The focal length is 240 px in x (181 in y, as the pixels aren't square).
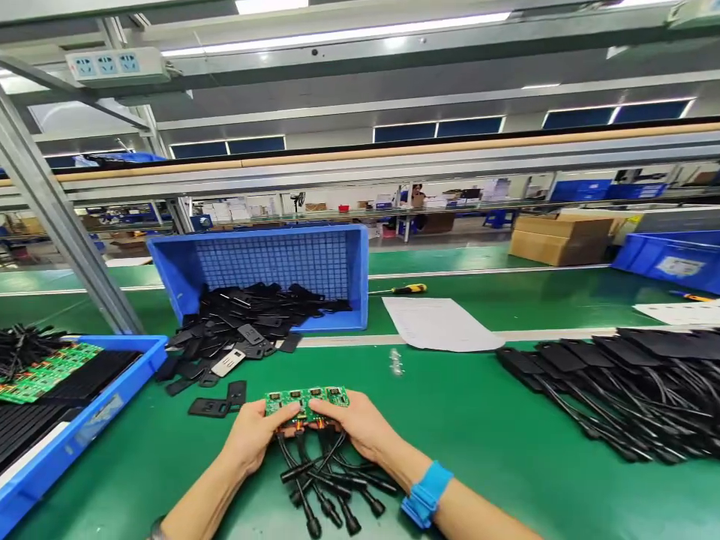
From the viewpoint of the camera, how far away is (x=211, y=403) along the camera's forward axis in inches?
14.37

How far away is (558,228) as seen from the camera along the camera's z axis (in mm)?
1164

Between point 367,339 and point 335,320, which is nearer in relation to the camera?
point 367,339

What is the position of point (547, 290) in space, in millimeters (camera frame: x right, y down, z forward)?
(771, 120, 1266)

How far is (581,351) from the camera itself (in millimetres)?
553

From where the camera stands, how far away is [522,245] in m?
1.274

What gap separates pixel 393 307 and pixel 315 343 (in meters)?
0.286

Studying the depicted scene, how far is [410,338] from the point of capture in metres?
0.593

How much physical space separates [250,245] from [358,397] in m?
0.532

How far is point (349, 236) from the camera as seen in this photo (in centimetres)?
67.0

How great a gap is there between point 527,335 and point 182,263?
2.714ft

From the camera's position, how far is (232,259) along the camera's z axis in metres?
0.634

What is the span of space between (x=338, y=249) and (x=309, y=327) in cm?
29.4

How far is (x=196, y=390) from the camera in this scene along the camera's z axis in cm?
38.4

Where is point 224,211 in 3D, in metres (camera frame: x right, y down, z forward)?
(-2.097, -1.238, 3.352)

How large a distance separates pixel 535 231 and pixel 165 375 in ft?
4.774

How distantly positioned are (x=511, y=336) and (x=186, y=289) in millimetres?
775

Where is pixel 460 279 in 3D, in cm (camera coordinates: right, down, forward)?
(42.3, 5.9, 120.3)

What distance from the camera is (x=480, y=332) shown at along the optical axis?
0.637m
